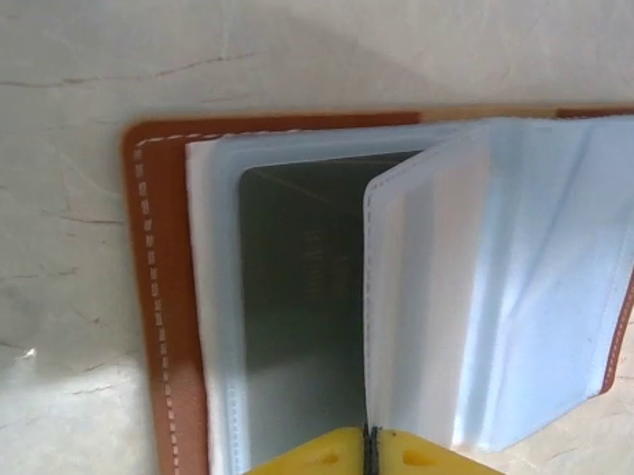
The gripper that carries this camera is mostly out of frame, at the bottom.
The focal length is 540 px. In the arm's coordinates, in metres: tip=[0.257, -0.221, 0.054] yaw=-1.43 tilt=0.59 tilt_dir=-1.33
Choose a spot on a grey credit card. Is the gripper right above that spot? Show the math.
Grey credit card: at (297, 311)
Spot straight below the gripper: (287, 368)
Gap right in the image ≈ 0.004 m
Gap up in the image ≈ 0.014 m
Image right, in the arm's axes = (cos(yaw), sin(yaw)) = (cos(-1.43), sin(-1.43)) = (0.140, -0.990)
Image up, in the arm's axes = (-sin(yaw), cos(yaw)) = (0.990, 0.140)
Move = gap right × image right + gap up × image up = 0.004 × (0.140, -0.990) + 0.014 × (0.990, 0.140) = (0.014, -0.002) m
New position = tip + move = (0.257, -0.221) + (0.014, -0.002) = (0.271, -0.223) m
Distance to move = √(0.014² + (-0.002)²) = 0.014 m
Lined up (within 0.02 m)? 0.014 < 0.02, so yes
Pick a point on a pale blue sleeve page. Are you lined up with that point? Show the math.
Pale blue sleeve page: at (514, 284)
Spot straight below the gripper: (287, 368)
Gap right in the image ≈ 0.067 m
Gap up in the image ≈ 0.005 m
Image right, in the arm's axes = (cos(yaw), sin(yaw)) = (cos(-1.43), sin(-1.43)) = (0.140, -0.990)
Image up, in the arm's axes = (-sin(yaw), cos(yaw)) = (0.990, 0.140)
Move = gap right × image right + gap up × image up = 0.067 × (0.140, -0.990) + 0.005 × (0.990, 0.140) = (0.014, -0.066) m
New position = tip + move = (0.257, -0.221) + (0.014, -0.066) = (0.271, -0.287) m
Distance to move = √(0.014² + (-0.066)²) = 0.067 m
Lined up (within 0.02 m)? 0.067 ≥ 0.02, so no
